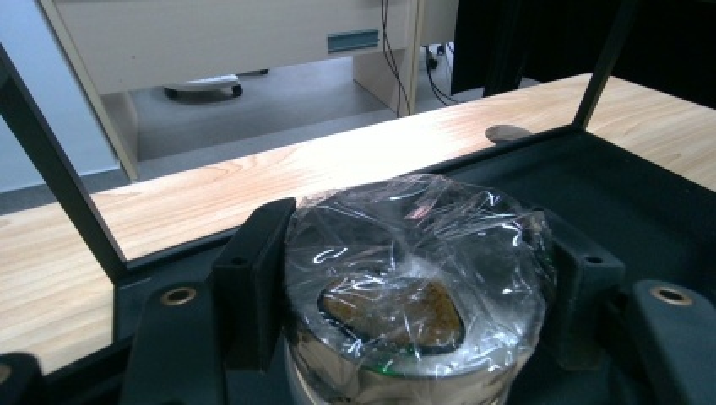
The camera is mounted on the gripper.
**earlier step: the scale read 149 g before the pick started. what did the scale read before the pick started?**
the scale read 149 g.

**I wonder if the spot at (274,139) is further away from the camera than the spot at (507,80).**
Yes.

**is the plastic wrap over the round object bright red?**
no, the plastic wrap is clear, not bright red.

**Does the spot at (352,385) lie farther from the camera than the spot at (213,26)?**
No.

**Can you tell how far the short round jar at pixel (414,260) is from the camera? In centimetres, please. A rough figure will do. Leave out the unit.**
8

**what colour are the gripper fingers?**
the gripper fingers are black.

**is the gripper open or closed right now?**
it's partly open, with its fingers on either side of a round, plastic-wrapped object.

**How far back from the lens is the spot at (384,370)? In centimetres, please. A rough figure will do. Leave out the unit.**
6

